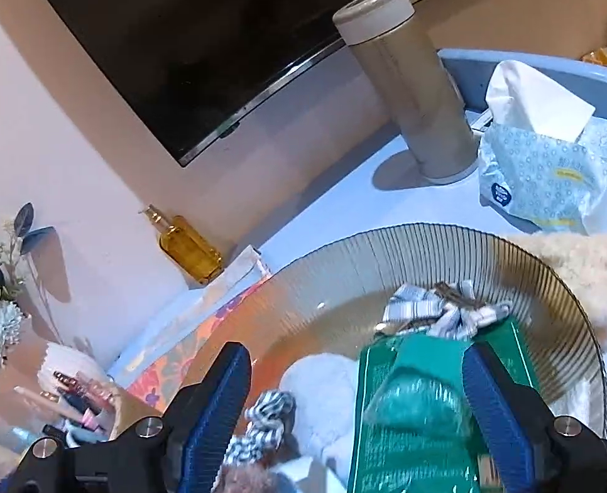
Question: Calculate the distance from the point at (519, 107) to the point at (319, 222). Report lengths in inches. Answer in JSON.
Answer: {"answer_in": 10.8}

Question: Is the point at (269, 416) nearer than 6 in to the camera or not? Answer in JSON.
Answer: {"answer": false}

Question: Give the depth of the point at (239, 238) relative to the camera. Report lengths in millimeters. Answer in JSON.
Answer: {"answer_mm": 570}

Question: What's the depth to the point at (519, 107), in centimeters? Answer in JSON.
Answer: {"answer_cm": 27.7}

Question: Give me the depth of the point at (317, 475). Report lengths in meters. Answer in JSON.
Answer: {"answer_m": 0.192}

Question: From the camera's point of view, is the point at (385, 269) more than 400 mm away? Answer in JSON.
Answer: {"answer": false}

